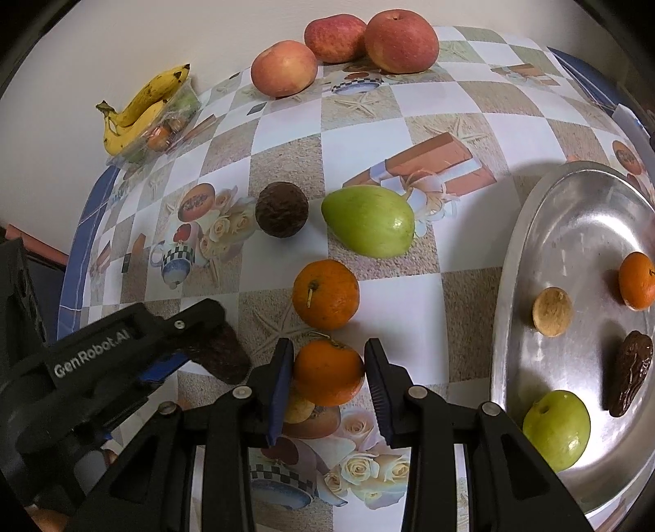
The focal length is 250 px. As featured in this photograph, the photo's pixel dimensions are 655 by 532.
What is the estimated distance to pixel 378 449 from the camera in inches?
4.62

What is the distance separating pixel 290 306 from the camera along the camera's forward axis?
157mm

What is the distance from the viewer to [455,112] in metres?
0.15

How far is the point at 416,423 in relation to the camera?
0.07 meters

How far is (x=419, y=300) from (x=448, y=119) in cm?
14.1

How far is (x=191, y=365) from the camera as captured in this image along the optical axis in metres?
0.17

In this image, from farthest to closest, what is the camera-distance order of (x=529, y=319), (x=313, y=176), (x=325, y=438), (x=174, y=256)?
(x=174, y=256)
(x=313, y=176)
(x=325, y=438)
(x=529, y=319)

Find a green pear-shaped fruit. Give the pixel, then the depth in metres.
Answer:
(369,221), 0.119 metres

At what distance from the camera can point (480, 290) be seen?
12.3 centimetres

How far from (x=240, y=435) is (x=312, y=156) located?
184 millimetres

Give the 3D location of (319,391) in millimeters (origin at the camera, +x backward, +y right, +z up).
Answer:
(-109, -3, -51)

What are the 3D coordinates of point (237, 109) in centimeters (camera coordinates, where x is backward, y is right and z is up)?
(-24.9, -11.3, 21.9)

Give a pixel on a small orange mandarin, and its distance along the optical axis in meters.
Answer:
(328, 370), 0.109 meters

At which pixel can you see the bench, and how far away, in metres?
(409,303), 0.135 metres

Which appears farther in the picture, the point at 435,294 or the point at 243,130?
the point at 243,130

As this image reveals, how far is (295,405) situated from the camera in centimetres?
12.2

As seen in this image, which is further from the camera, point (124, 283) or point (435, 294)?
point (124, 283)

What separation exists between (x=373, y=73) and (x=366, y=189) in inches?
7.41

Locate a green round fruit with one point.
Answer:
[557,430]

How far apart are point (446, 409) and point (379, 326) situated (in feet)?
0.24

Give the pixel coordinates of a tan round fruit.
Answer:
(552, 311)

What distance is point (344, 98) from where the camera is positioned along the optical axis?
0.19 m

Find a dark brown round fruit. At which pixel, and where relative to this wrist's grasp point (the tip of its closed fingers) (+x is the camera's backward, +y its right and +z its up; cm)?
(281,210), offset (-1.5, -2.8, 7.9)
